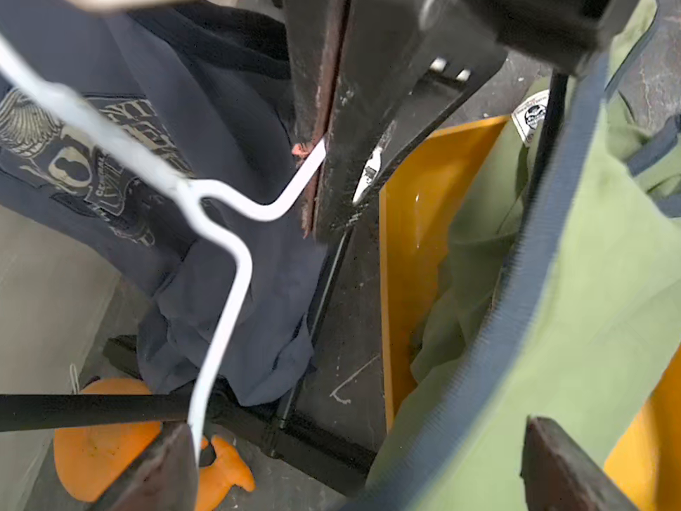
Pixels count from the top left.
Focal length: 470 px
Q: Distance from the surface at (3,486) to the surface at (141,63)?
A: About 64.1 cm.
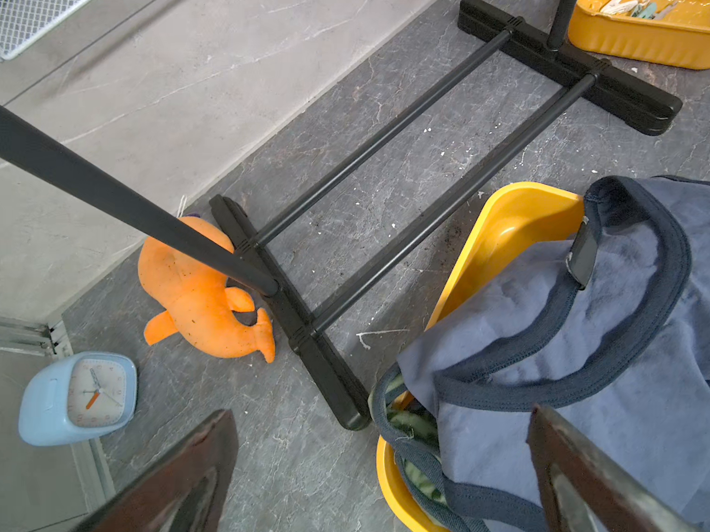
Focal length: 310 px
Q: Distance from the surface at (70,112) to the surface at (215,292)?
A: About 27.6 cm.
